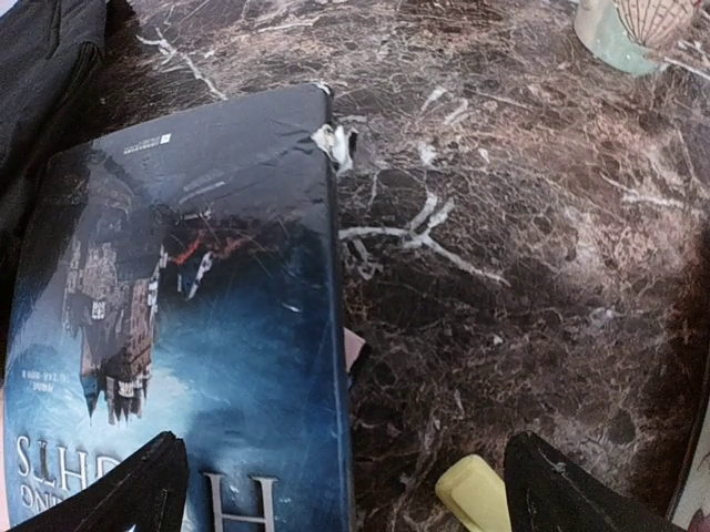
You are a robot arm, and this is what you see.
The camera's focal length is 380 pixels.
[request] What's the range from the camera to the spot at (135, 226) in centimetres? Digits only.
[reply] 12.4
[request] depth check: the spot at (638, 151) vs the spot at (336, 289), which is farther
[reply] spot at (638, 151)
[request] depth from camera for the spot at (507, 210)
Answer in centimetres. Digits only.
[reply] 17.4
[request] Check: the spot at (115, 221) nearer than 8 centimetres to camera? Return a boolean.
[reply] false
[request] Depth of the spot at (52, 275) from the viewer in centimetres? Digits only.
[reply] 12.5
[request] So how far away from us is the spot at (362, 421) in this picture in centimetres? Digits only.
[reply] 15.4
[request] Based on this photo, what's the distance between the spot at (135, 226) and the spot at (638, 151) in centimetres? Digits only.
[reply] 26.4
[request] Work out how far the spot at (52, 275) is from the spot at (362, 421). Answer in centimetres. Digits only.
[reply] 14.5
